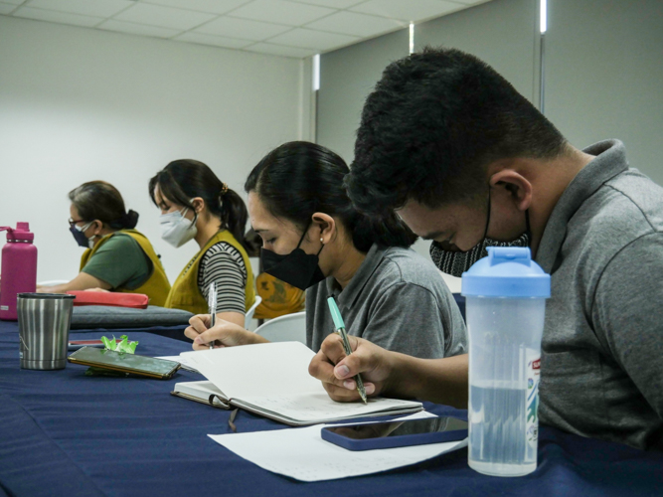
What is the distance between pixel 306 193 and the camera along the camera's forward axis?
1.56 metres

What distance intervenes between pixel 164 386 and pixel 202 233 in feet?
5.70

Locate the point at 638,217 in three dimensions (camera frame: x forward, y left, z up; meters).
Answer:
(0.79, -0.34, 0.03)

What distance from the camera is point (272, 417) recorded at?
89cm

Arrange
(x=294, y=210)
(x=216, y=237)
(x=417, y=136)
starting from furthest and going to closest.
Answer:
1. (x=216, y=237)
2. (x=294, y=210)
3. (x=417, y=136)

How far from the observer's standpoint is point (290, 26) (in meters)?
5.34

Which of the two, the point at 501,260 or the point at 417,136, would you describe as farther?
the point at 417,136

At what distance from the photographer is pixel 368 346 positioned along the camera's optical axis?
1.01m

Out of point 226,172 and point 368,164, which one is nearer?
point 368,164

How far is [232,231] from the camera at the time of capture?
2.86 m

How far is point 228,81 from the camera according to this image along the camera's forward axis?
6.12 meters

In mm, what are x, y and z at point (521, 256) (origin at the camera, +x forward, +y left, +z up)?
(619, -166, -7)

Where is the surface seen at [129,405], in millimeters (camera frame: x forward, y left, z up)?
(995, 283, -219)

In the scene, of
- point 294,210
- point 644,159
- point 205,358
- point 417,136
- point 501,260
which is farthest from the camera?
point 644,159

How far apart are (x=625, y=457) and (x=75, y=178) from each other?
5328mm

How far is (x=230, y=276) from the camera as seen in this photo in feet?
8.76

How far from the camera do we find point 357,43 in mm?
5840

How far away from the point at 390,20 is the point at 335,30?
1.58 feet

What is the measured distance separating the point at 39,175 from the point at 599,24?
13.2 feet

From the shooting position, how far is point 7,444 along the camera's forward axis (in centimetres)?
79

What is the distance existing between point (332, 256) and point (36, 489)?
100 centimetres

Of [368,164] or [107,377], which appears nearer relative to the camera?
[368,164]

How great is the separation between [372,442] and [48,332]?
80 centimetres
